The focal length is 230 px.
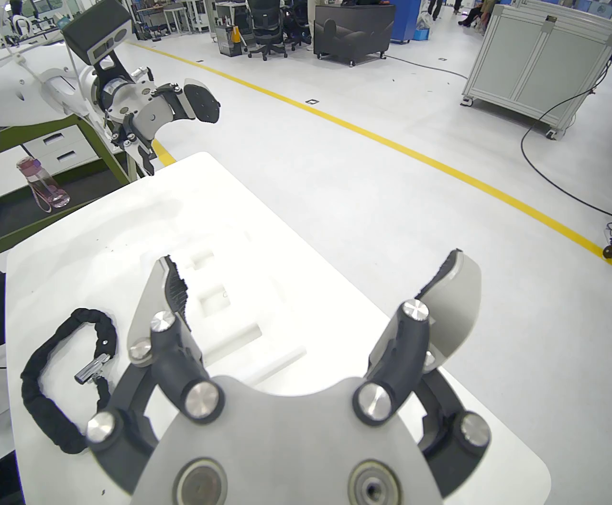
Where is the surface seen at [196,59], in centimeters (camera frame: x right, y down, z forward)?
(-161.7, -305.3, 354.5)

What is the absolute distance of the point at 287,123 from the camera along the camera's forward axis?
2.098m

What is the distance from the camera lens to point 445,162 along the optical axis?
5.490 ft

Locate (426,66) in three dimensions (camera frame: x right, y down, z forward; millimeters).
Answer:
(1894, -2592, 3064)

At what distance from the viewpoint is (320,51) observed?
10.574 feet

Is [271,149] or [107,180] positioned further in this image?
[271,149]

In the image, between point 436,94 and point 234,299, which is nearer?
point 234,299

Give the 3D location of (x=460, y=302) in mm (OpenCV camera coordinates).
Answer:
(60, 21, 81)

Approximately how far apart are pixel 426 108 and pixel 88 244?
2.885 m

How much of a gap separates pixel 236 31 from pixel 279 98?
1.983 metres

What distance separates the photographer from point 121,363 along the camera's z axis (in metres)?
0.368

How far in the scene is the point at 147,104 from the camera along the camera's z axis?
11.05 inches

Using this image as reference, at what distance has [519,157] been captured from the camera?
170.7 centimetres

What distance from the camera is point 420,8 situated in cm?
350.2

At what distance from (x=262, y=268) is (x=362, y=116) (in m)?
2.262

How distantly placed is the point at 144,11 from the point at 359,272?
264.04 inches

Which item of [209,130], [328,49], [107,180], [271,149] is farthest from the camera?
[328,49]

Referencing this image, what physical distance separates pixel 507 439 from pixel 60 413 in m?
0.652

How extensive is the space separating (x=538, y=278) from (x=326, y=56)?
3970 mm

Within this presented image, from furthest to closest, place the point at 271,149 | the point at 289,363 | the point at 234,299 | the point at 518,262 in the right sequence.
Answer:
the point at 271,149 → the point at 518,262 → the point at 234,299 → the point at 289,363

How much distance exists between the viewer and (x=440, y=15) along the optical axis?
14.521 feet

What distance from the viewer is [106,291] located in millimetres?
447

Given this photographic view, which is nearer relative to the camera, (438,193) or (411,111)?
(438,193)
